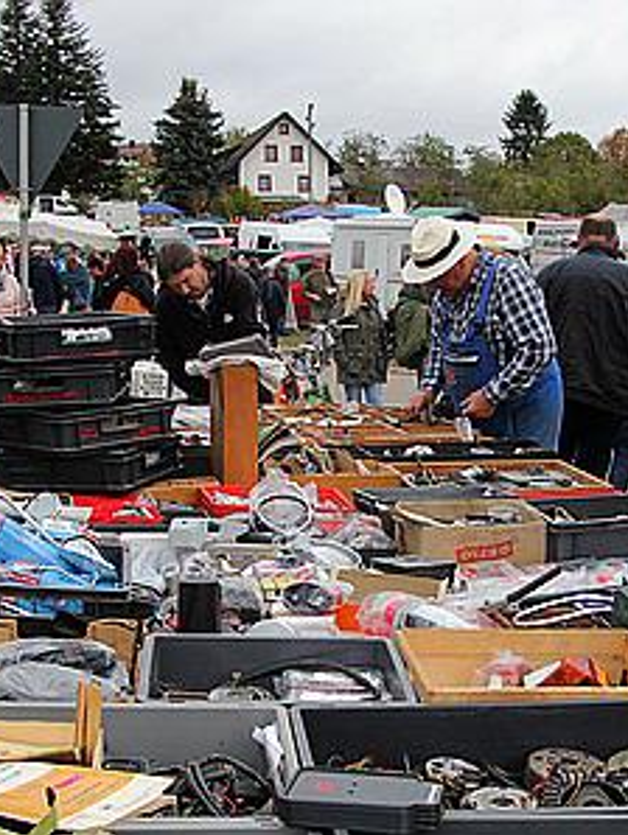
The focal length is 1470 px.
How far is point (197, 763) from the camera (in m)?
2.926
